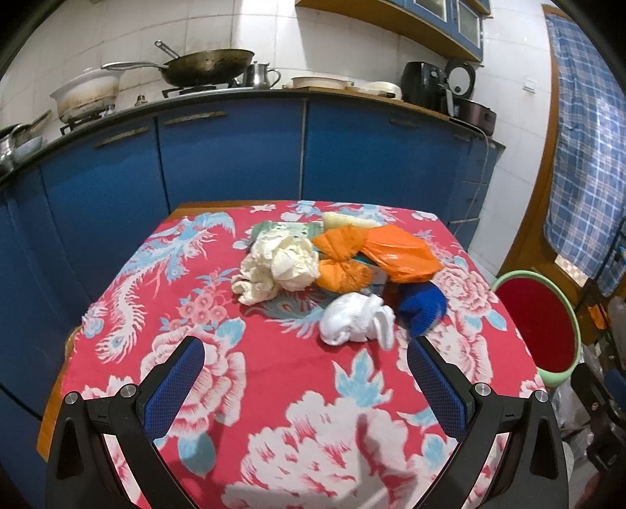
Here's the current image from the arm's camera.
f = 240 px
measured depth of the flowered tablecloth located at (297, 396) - 18 cm
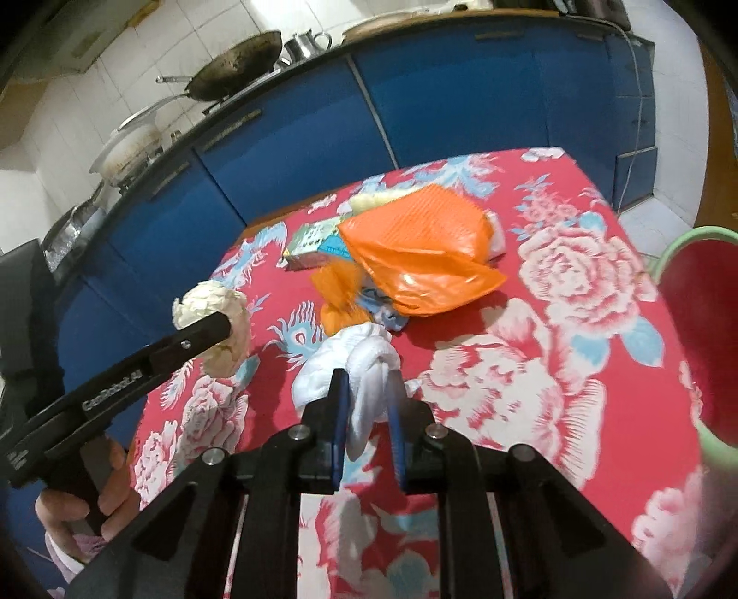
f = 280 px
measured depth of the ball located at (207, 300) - 17 cm
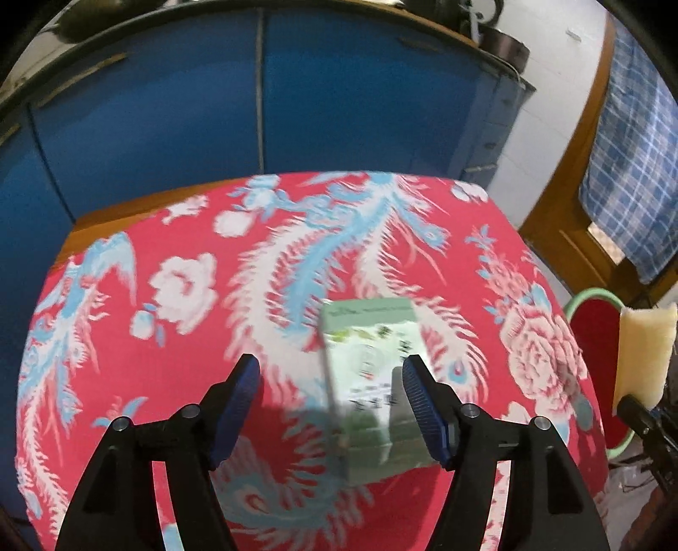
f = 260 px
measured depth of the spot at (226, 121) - 35 cm
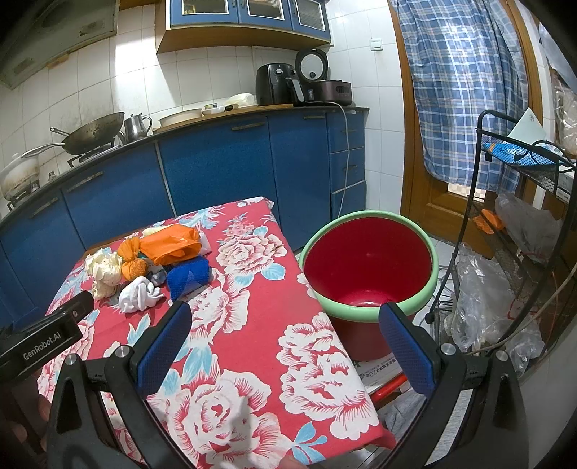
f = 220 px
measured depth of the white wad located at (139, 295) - 23 cm
